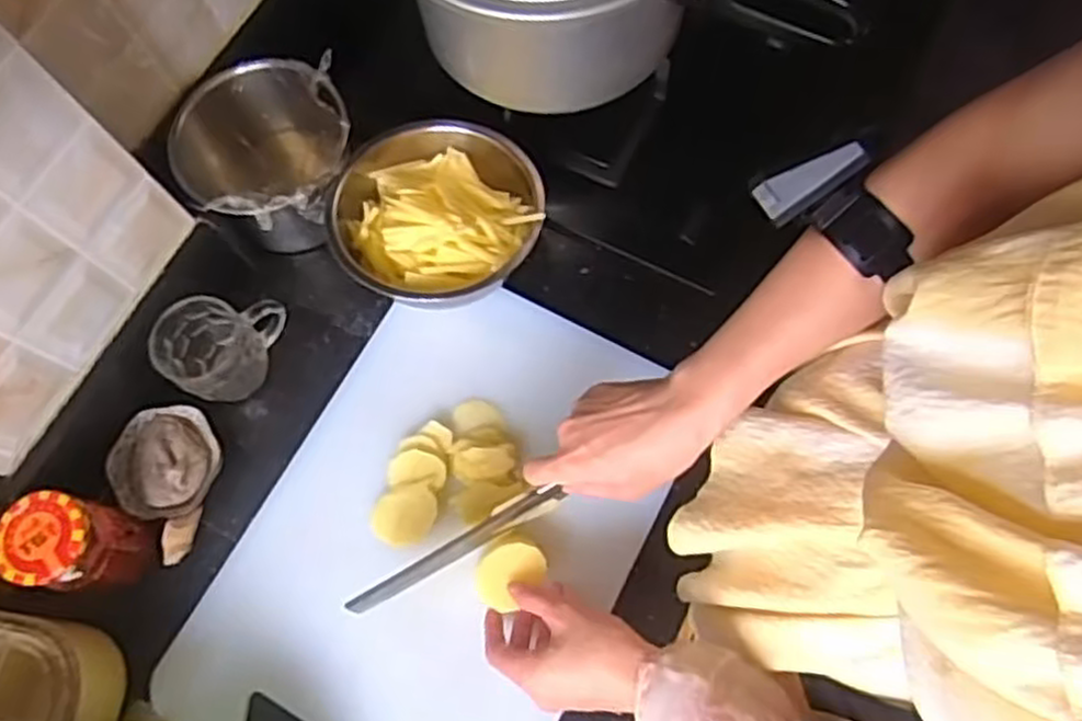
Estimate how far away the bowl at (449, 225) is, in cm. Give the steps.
Edge pixels: (328, 214), (545, 212)
True span ≈ 19.7 cm
Apparent span = √((545 - 328)² + (214 - 212)²) = 217 px
Focal length ≈ 800 px
Depth = focal length · true span / apparent span = 800 · 19.7 / 217 = 72.6 cm
